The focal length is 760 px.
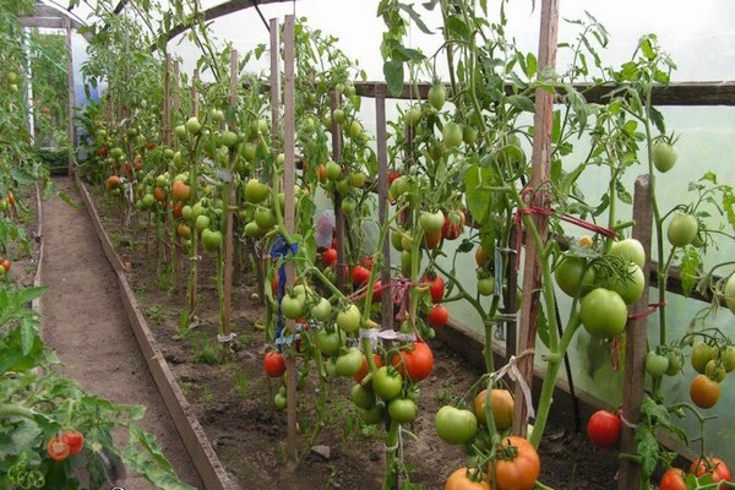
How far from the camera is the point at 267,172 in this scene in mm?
2500

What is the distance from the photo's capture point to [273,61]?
2545 mm

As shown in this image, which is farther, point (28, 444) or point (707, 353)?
point (707, 353)

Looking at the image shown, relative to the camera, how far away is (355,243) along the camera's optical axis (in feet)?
12.0

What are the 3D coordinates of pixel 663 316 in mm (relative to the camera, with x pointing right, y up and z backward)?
(784, -190, -2016)

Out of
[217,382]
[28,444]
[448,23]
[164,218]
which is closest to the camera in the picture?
[28,444]

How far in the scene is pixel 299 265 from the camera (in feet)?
7.39

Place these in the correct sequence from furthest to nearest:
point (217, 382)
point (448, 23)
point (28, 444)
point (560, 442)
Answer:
point (217, 382), point (560, 442), point (448, 23), point (28, 444)

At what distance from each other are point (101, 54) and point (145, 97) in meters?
0.70

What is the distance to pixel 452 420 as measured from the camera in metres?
1.61

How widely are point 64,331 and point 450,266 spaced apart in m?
2.21

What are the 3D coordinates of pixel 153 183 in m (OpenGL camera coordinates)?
(-1.33, 0.38, -4.73)

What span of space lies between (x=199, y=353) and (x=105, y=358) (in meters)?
0.58

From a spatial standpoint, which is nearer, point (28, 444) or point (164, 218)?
point (28, 444)

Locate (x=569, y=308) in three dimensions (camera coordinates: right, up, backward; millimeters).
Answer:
(732, -229, -2762)

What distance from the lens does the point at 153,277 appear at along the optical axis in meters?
4.93

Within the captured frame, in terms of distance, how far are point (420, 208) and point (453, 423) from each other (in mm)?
625

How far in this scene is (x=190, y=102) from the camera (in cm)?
470

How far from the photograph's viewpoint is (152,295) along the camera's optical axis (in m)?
4.55

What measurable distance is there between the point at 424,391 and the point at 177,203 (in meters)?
1.85

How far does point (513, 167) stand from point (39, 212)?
18.0 ft

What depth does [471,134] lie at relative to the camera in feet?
6.40

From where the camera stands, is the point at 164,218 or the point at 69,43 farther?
the point at 69,43
